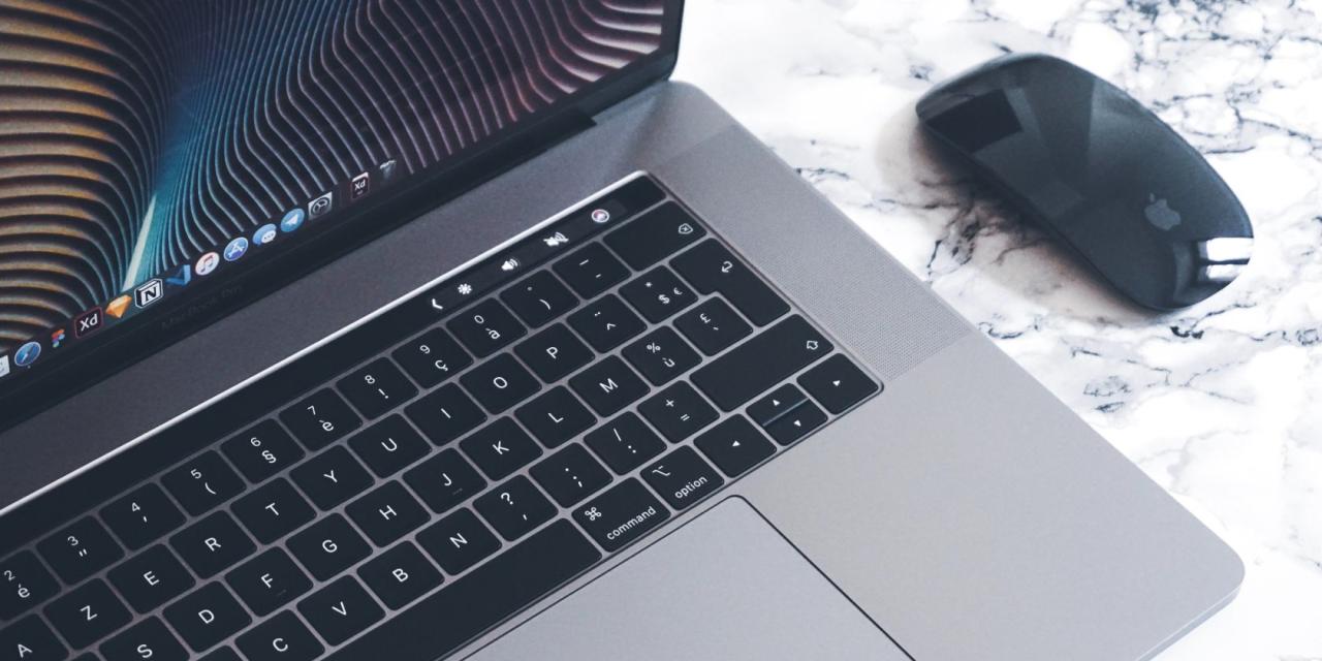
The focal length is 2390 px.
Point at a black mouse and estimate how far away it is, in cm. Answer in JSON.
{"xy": [1095, 176], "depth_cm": 72.8}
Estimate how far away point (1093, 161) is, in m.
0.731
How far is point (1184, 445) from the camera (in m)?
0.701
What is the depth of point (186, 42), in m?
0.610
